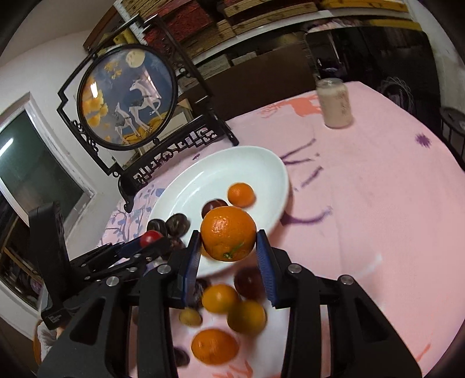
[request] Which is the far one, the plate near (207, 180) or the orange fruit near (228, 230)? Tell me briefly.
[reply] Looks like the plate.
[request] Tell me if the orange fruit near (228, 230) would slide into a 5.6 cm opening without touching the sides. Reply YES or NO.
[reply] YES
